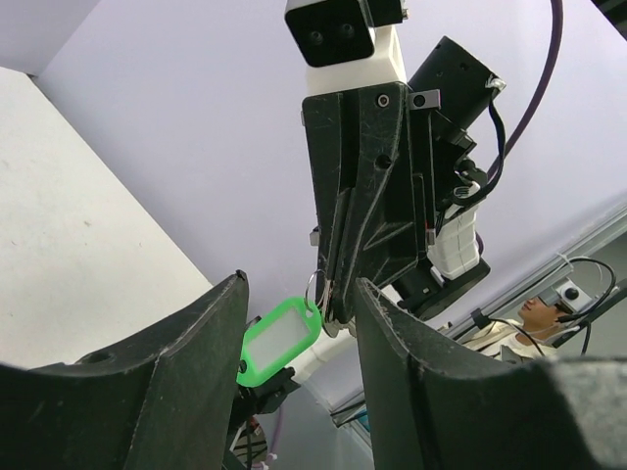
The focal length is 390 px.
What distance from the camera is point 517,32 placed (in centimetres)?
71.6

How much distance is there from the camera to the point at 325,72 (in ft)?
0.73

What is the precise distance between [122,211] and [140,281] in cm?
17.8

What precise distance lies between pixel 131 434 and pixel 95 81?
38.15 inches

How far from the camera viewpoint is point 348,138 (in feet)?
0.68

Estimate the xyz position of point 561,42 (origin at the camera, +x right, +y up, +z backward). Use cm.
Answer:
(46.7, 36.7, -71.0)

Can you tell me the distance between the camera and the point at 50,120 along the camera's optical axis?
2.496ft

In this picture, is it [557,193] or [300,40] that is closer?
[300,40]

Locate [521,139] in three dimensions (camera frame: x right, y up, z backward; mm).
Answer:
(412, 196, -749)

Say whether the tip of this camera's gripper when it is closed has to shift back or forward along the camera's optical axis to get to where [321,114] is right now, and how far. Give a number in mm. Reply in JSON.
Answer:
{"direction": "forward", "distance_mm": 57}

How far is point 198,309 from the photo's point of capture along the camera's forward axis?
0.348 ft

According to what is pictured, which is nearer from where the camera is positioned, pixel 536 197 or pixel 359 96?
pixel 359 96

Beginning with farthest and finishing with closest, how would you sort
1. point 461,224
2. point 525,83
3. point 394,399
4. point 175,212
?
point 175,212 → point 525,83 → point 461,224 → point 394,399

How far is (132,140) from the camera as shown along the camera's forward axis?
848 millimetres

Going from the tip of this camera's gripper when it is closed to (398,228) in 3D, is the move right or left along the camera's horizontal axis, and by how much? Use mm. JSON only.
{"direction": "right", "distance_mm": 52}

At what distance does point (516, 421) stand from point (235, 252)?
2.792ft

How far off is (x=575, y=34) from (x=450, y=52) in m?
0.65

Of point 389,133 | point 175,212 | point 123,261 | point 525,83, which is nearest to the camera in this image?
point 389,133

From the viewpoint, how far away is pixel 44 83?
0.85m

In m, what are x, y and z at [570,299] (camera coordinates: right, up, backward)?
(0.503, -0.116, -0.739)

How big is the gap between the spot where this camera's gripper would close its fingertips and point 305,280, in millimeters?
712

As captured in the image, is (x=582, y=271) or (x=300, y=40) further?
(x=582, y=271)

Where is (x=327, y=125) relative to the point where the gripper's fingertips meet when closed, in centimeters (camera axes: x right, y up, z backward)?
(1.4, 7.8, -5.6)

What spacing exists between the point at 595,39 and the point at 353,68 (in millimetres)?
747

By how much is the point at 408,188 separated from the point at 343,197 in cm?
4.2

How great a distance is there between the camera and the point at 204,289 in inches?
31.73

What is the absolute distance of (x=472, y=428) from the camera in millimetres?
46
